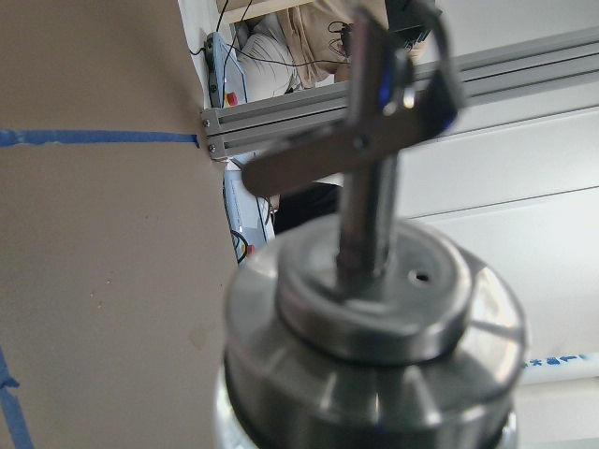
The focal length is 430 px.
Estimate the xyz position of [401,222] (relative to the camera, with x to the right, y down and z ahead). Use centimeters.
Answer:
(3.4, 0.0, 14.6)

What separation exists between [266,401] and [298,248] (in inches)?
1.84

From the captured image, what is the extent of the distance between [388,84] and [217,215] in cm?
48.6

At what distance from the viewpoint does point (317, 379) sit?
0.365 ft

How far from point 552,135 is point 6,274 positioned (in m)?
2.63

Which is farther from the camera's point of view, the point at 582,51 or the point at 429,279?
the point at 582,51

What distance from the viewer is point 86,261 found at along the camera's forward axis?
1.008 ft

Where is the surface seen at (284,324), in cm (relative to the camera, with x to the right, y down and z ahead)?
(-0.5, 2.9, 12.3)

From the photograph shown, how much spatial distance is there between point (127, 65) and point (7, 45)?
0.15 m

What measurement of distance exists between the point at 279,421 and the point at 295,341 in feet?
0.07

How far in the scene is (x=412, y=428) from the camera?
0.335 feet

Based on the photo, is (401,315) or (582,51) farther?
(582,51)

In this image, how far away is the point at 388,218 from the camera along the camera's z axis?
0.12 m

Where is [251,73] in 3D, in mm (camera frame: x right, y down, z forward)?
(-152, -461, 1333)

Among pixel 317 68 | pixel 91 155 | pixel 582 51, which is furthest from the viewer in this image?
pixel 317 68

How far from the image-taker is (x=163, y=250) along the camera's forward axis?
1.373 feet

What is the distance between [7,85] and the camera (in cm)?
26.4

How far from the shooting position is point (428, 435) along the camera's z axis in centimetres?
10.3

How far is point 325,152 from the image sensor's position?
11.8 centimetres

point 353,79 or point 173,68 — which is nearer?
point 353,79

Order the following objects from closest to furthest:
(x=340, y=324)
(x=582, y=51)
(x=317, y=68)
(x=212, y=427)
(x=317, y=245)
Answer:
1. (x=340, y=324)
2. (x=317, y=245)
3. (x=212, y=427)
4. (x=582, y=51)
5. (x=317, y=68)

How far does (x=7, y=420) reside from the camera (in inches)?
8.79
